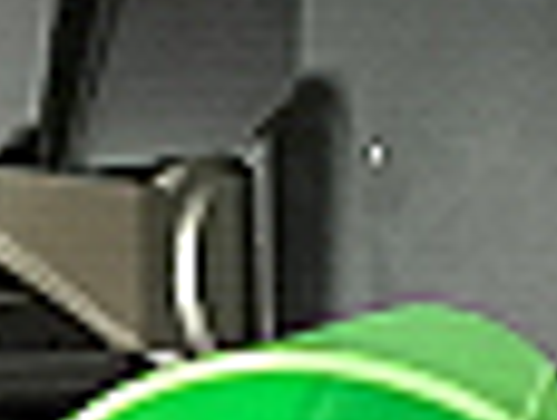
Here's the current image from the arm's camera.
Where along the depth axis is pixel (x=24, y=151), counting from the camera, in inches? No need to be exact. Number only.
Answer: 24
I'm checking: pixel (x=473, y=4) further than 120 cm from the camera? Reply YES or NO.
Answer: NO.
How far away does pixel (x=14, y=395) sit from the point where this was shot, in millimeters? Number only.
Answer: 518
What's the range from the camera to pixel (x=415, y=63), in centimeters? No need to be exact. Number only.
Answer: 48
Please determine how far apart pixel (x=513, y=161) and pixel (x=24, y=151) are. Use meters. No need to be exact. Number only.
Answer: 0.33
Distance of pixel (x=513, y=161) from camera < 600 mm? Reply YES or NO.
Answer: YES.
